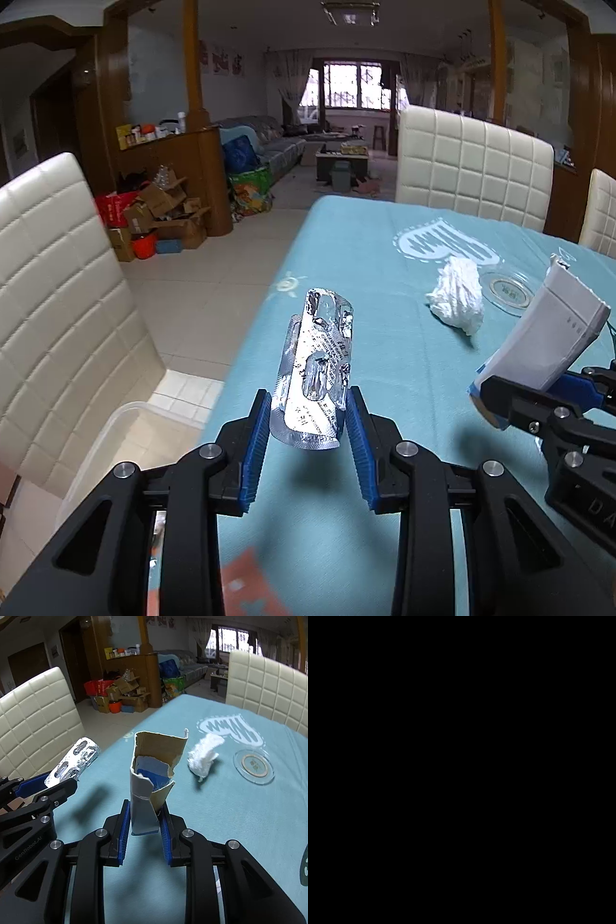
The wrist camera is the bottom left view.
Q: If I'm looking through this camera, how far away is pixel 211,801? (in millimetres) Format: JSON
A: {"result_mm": 189}
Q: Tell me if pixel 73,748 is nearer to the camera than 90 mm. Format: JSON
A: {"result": false}
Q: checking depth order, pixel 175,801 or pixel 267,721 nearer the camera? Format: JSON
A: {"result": "pixel 175,801"}
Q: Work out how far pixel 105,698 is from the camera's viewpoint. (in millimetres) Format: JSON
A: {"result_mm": 2061}
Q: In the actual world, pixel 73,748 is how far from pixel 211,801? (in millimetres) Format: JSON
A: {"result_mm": 184}
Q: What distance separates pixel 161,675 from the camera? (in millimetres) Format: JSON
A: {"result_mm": 2170}
